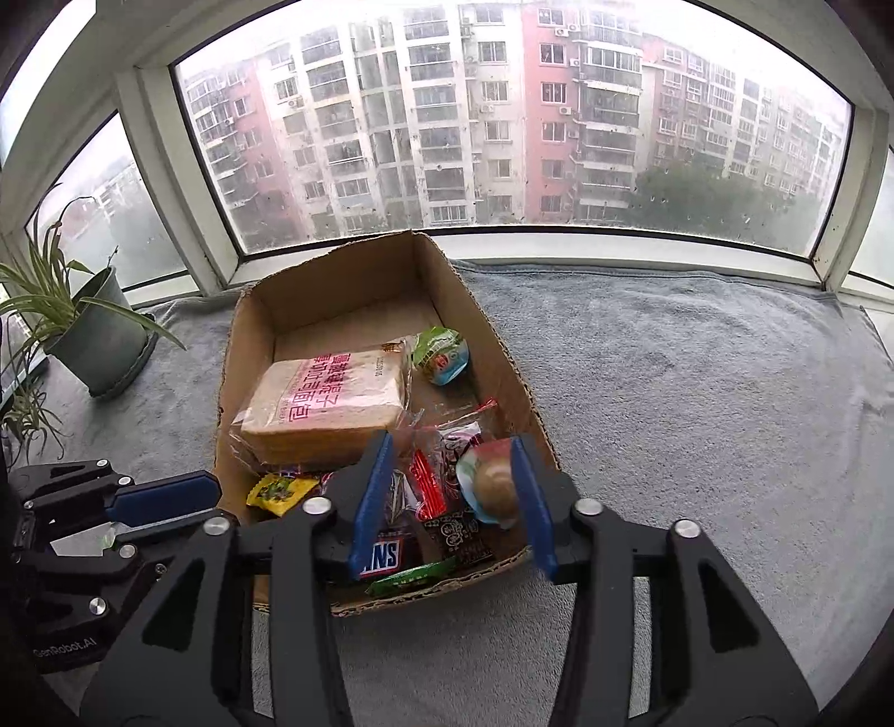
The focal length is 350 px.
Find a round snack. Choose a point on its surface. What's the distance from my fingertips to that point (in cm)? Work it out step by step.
Where the fingertips would meet: pixel (451, 448), depth: about 12.9 cm
Round snack: pixel (442, 352), depth: about 24.1 cm
Forward = object depth - fingertip depth = 24.1 - 12.9 = 11.2 cm
Right of the fingertips: about -0.5 cm
Down from the fingertips: about -3.8 cm
Total distance = sqrt(forward^2 + right^2 + down^2) = sqrt(11.2^2 + (-0.5)^2 + (-3.8)^2) = 11.8 cm
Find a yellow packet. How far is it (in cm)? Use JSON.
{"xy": [274, 493], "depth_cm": 16.1}
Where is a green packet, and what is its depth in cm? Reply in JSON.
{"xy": [417, 576], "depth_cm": 14.0}
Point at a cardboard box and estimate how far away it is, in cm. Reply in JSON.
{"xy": [374, 291], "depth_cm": 30.9}
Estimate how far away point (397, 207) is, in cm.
34.0
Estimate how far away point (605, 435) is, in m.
0.211
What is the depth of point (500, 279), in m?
0.327
